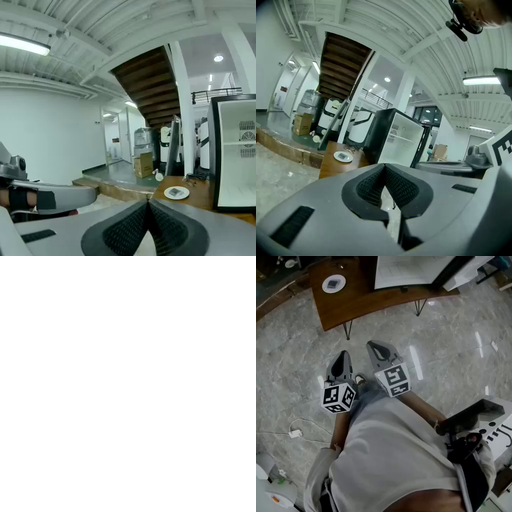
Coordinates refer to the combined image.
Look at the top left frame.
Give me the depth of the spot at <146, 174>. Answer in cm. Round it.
233
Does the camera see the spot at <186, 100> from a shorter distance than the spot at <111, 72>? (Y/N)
Y
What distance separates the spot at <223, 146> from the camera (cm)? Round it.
39
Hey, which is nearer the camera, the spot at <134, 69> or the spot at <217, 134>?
spot at <217, 134>
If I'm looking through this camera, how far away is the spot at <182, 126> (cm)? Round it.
151
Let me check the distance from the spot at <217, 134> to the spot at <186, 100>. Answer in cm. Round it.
132
